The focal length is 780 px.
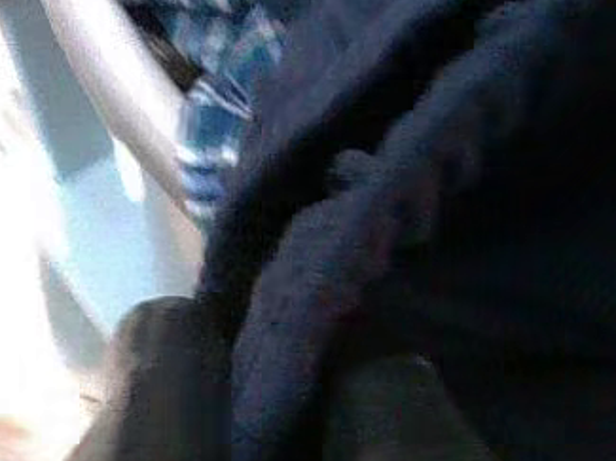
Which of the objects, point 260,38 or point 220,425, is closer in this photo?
point 220,425

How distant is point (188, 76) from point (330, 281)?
0.347 ft

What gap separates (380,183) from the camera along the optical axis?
7.6 cm

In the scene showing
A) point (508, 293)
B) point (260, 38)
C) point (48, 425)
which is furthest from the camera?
point (48, 425)

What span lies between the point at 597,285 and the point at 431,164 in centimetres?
4.3

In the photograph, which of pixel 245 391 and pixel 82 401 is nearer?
pixel 245 391

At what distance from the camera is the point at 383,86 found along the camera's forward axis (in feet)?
0.285

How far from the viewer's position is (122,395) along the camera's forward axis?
66 millimetres

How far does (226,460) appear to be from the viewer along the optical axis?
0.068 meters

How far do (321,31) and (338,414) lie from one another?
0.069 m

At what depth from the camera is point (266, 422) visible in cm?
7.2

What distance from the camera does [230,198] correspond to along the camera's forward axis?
0.093 m

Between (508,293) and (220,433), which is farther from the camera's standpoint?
(508,293)

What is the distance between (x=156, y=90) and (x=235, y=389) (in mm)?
105

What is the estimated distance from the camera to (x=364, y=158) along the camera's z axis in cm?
8.1

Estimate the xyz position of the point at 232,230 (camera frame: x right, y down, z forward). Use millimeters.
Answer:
(-9, 0, 91)

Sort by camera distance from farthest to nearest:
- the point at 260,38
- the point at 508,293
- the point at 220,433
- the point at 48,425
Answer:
the point at 48,425, the point at 260,38, the point at 508,293, the point at 220,433

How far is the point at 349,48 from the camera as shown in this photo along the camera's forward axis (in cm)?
9.3

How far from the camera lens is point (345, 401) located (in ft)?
0.230

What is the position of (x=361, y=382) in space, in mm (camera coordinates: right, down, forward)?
(5, 14, 71)

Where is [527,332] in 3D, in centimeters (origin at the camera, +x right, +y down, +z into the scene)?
(3.0, 1.4, 11.0)

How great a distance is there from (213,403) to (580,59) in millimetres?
54

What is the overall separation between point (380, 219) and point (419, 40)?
23 mm
